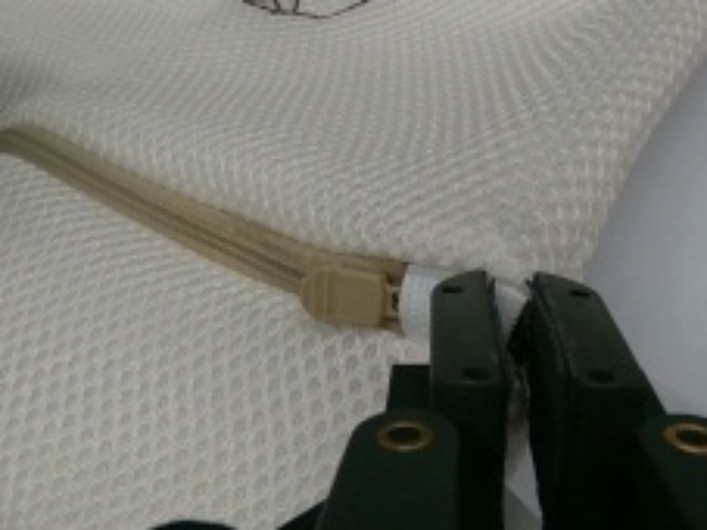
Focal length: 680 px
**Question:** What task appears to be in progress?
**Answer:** The gripper appears to be handling a mesh fabric item near the end of its zipper, possibly to open or close it.

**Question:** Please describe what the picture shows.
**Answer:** The picture shows a black gripper with its jaws close together at the end of a tan zipper on a white mesh fabric item, with a pale grey surface visible to the right.

**Question:** Compute the depth of the tan slider at <347, 297> in camera coordinates. Measure in inches.
**Answer:** about 4.6 in

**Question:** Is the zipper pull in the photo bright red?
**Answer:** No, the zipper pull is tan.

